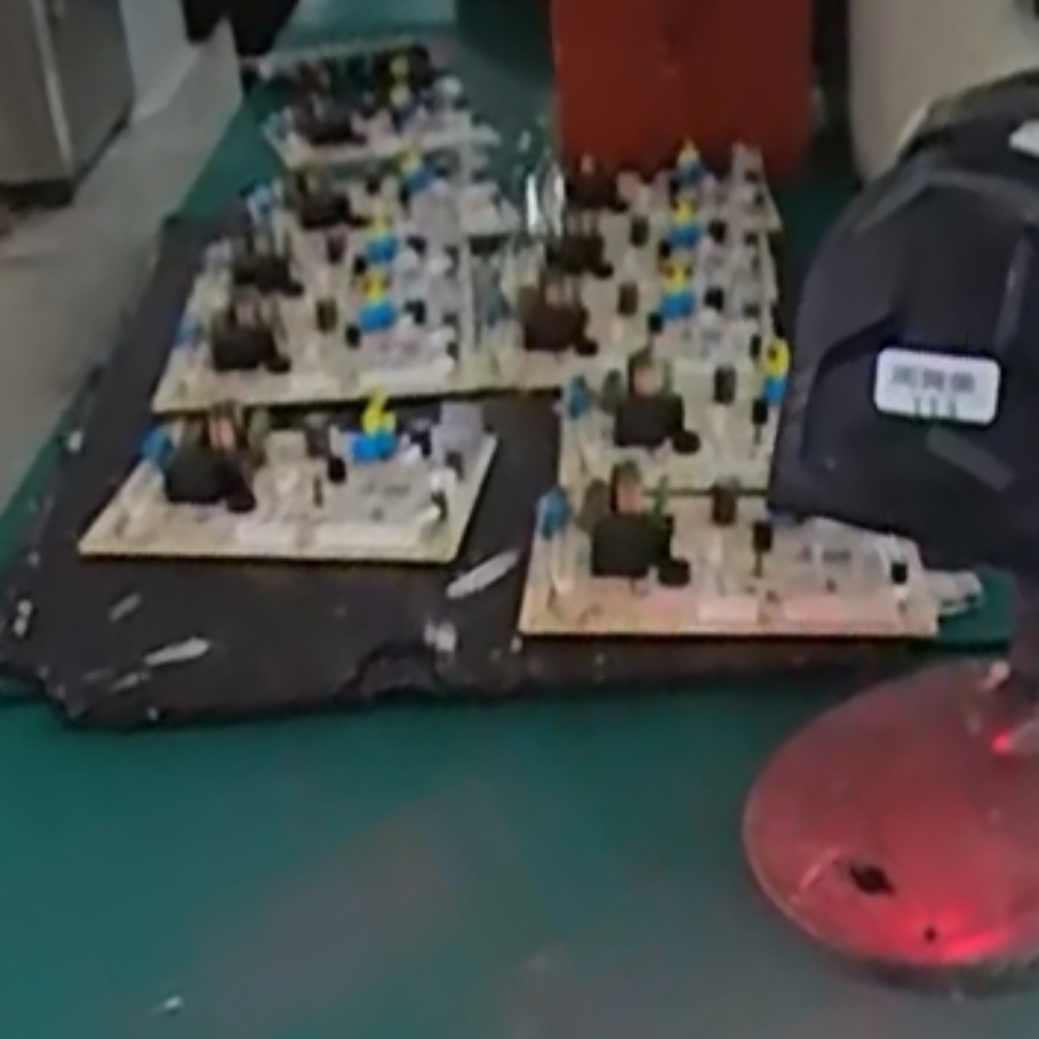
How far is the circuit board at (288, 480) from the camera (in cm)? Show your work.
Opposite edges: (122, 483), (484, 480)
Actual span ≈ 14.3 cm
Span in the image = √((484 − 122)² + (483 − 480)²) = 362 px
Focal length ≈ 1680 px
Depth = focal length × actual span ÷ span in the image = 1680 × 14.3 ÷ 362 = 66.4 cm
